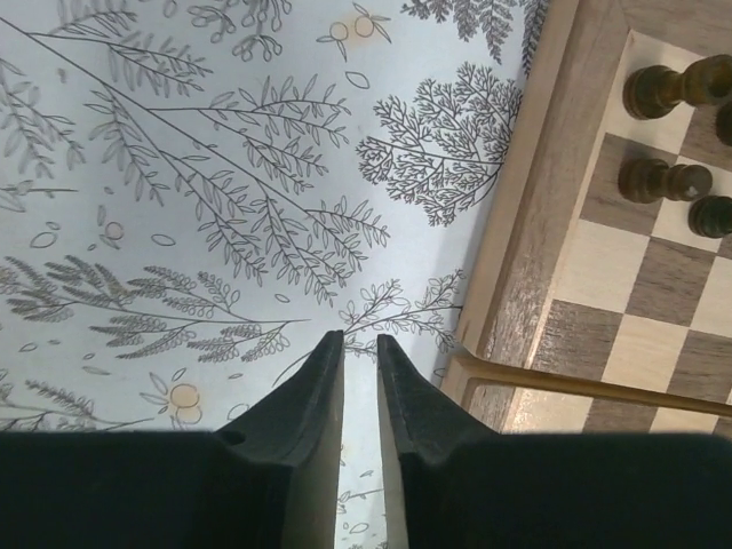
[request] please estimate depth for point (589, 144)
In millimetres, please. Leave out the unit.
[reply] 165
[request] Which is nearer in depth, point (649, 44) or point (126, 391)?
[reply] point (649, 44)
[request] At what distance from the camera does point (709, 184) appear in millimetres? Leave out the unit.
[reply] 147
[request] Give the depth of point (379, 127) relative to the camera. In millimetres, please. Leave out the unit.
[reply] 178
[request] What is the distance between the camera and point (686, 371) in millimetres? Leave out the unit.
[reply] 194
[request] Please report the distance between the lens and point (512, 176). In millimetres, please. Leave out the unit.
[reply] 177
